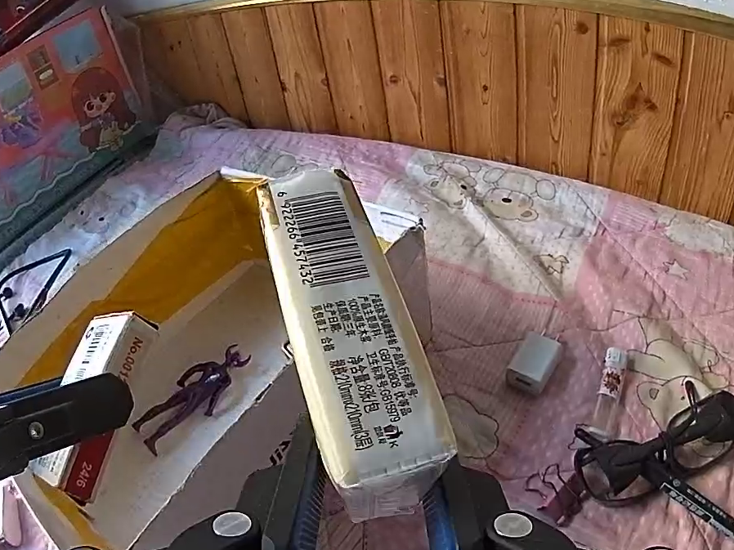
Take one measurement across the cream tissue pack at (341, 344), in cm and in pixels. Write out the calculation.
True size ≈ 2.5 cm
Edges: (294, 360), (413, 322)
Apparent size = √((413 - 294)² + (360 - 322)²) = 125 px
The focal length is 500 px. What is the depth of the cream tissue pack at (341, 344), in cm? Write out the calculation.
Distance = focal length × true size / apparent size = 500 × 2.5 / 125 = 10.0 cm
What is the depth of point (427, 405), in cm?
9.2
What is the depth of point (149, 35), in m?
0.770
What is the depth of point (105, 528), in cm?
32.4
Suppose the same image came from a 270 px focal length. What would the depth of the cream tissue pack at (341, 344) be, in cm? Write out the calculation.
Distance = focal length × true size / apparent size = 270 × 2.5 / 125 = 5.4 cm
